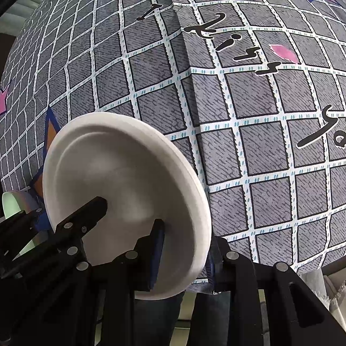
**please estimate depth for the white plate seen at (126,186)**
0.128 m

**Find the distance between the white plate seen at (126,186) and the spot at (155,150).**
0.067 m

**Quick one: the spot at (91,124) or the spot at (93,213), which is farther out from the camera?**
the spot at (93,213)

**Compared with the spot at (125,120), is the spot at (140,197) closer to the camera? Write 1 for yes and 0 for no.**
0

